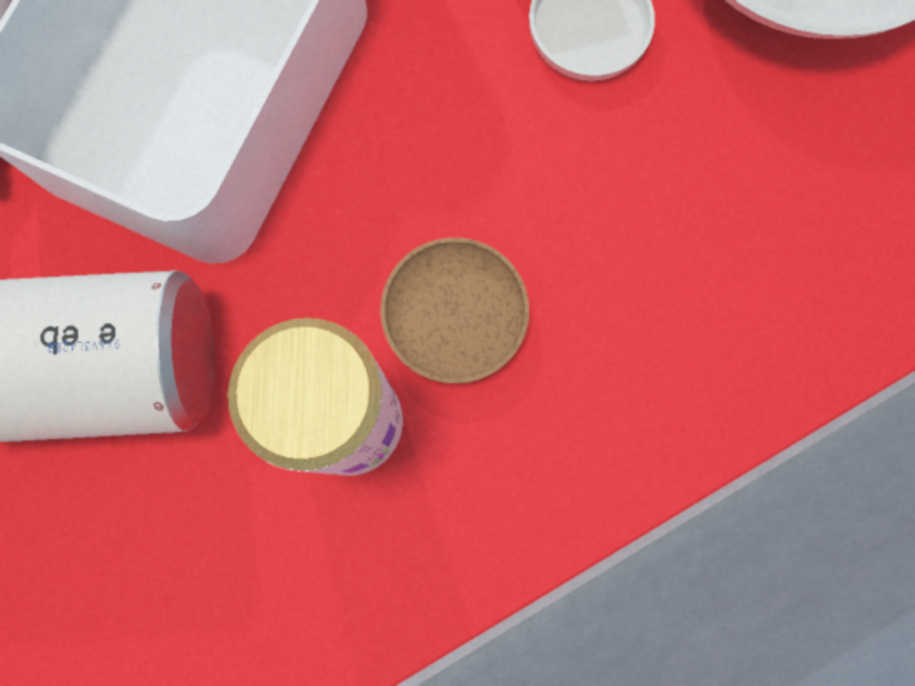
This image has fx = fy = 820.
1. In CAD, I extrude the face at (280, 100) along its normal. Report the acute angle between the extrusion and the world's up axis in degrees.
90 deg
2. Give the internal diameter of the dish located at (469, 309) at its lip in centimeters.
7.0 cm
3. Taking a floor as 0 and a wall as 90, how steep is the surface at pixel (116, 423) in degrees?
67 deg
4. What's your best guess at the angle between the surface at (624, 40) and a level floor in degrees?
0 deg
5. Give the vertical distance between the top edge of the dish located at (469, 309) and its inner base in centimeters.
1.1 cm
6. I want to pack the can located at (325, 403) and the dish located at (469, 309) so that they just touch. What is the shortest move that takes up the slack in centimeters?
1.3 cm
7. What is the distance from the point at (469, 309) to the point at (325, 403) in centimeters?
15.5 cm
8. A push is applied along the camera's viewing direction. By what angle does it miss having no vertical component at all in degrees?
80 deg
